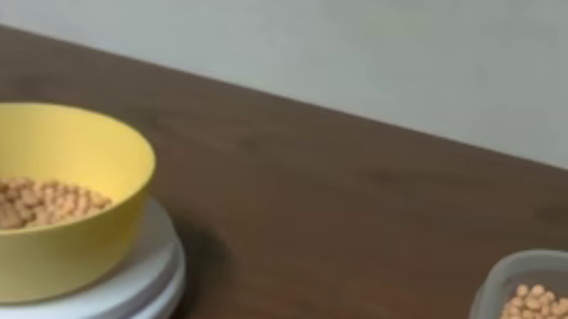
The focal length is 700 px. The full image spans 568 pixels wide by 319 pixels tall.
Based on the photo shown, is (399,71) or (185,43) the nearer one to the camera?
(399,71)

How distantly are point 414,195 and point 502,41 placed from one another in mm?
150

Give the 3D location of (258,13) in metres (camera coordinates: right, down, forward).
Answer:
(-0.018, -0.125, 0.634)

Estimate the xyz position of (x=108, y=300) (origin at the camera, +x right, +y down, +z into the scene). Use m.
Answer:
(-0.078, 0.065, 0.332)

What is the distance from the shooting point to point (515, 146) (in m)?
0.58

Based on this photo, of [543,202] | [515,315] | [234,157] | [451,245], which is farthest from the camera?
[234,157]

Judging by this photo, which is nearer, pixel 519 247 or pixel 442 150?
pixel 519 247

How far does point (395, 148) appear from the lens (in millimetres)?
589

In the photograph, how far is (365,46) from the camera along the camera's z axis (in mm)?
604

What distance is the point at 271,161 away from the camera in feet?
1.82

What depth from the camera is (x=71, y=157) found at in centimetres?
38.1

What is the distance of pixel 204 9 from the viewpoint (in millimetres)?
655

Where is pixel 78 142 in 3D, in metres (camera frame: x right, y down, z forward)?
(-0.100, -0.007, 0.380)

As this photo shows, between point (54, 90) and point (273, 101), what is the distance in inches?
7.25

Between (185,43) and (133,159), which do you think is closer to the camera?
(133,159)

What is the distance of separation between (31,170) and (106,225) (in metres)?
0.09

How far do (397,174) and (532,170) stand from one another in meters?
0.12

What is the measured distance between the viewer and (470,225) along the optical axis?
479 mm

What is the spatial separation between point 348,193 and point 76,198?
0.20 metres

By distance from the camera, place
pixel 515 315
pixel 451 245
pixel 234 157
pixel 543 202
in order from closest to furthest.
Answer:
pixel 515 315 → pixel 451 245 → pixel 543 202 → pixel 234 157

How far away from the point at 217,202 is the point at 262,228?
0.141 ft

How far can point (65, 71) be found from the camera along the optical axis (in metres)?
0.69

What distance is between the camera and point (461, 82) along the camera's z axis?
579 mm
